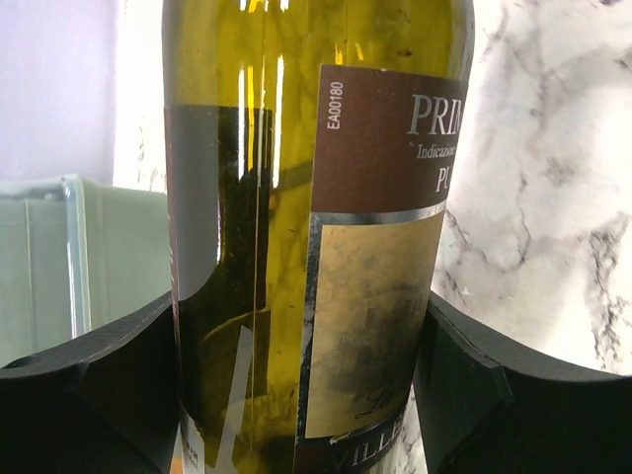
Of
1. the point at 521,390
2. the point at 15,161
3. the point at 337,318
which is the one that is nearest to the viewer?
the point at 521,390

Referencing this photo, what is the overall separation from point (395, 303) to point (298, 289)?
0.95 inches

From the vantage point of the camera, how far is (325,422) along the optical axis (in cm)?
9.2

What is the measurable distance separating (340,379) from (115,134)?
59.6 cm

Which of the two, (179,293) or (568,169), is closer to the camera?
(179,293)

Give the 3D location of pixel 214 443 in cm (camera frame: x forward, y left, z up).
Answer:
(9.7, 2.6, -5.1)

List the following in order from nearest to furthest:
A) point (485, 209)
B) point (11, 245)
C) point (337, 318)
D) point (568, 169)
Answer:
point (337, 318) < point (568, 169) < point (485, 209) < point (11, 245)

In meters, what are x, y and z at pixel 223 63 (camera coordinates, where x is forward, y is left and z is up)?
(0.070, 0.017, 0.032)

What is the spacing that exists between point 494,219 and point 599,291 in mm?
66

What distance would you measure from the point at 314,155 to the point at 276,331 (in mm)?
38

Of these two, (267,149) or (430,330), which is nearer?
(267,149)

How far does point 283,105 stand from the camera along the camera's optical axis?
0.069 m

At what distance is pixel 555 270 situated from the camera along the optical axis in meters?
0.213

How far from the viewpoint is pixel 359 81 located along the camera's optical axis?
6.8cm

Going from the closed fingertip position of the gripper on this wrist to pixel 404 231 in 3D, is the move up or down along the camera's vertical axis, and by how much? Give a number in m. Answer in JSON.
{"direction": "up", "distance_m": 0.021}

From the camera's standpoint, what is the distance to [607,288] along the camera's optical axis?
7.81 inches

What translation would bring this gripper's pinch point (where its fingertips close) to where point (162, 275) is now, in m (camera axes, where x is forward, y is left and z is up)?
(0.293, 0.173, -0.019)

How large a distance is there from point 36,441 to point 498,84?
0.256m

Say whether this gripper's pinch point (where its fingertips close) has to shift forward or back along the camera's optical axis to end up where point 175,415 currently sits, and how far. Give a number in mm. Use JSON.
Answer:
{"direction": "back", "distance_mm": 30}

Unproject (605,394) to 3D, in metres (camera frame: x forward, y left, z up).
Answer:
(0.045, -0.034, -0.018)

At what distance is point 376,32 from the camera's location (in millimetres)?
67

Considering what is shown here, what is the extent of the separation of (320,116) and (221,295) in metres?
0.043

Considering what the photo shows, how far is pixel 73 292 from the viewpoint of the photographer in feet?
1.220

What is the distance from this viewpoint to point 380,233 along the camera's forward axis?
0.080 m

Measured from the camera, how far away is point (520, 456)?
6.7 cm

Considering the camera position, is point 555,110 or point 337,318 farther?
point 555,110

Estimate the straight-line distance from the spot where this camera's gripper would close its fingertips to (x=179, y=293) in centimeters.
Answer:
6.1
